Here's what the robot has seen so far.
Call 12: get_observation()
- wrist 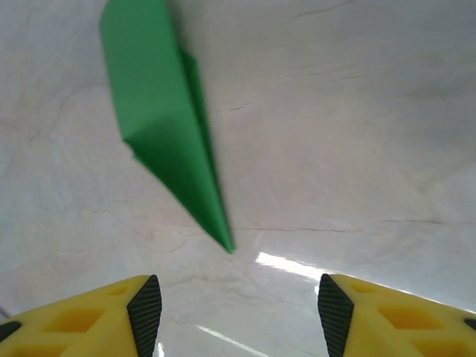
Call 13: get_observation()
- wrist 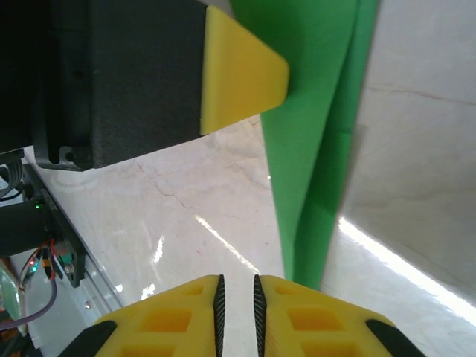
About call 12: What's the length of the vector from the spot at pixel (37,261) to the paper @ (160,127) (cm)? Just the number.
30.8
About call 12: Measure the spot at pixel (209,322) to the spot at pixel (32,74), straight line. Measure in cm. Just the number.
31.6
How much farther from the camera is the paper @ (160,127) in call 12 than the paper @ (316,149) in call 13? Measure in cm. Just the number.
11.1
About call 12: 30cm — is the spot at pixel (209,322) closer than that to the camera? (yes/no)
Yes.
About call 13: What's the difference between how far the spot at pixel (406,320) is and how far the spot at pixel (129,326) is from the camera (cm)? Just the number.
4.3
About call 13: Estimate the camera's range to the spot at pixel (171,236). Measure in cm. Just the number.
20.2
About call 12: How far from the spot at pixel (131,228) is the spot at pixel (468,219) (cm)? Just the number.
24.7
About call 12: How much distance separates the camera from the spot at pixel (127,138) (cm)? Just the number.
25.1
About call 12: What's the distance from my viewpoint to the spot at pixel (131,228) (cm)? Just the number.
27.0
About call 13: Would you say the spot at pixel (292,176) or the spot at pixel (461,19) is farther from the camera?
spot at pixel (292,176)
